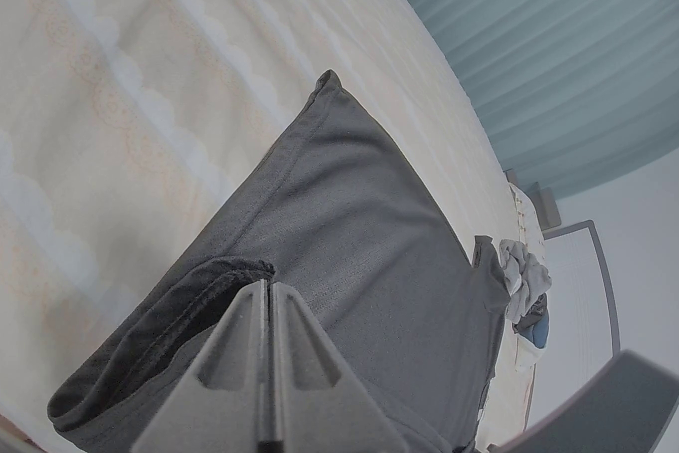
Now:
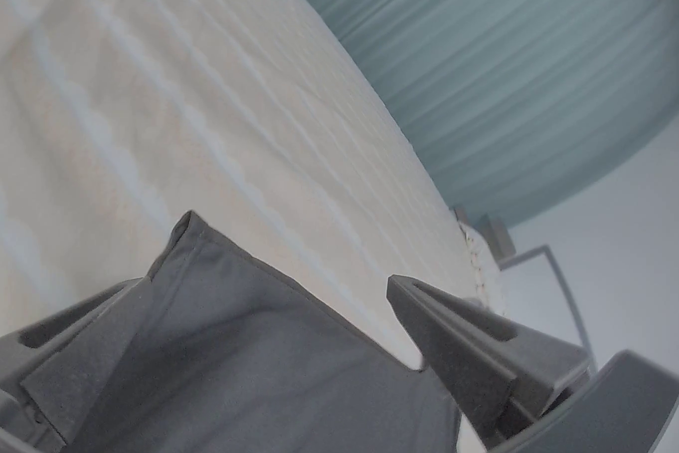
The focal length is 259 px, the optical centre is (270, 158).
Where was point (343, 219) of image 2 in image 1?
[416, 120]
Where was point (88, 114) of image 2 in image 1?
[260, 3]
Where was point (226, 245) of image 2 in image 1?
[350, 98]
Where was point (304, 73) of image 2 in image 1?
[378, 11]
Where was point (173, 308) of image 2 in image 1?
[327, 119]
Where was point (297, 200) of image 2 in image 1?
[385, 93]
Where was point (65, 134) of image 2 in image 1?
[250, 10]
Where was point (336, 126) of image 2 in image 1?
[406, 56]
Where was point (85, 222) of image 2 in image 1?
[272, 59]
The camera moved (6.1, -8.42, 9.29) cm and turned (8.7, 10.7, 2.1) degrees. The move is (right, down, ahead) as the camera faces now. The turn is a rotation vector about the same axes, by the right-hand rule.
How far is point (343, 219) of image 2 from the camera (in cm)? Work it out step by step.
Same point in image 1: (416, 120)
Lens distortion: too large to triangulate
Depth: about 31.8 cm
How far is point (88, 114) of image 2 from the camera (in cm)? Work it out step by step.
Same point in image 1: (260, 3)
Lens distortion: too large to triangulate
Depth: about 14.8 cm
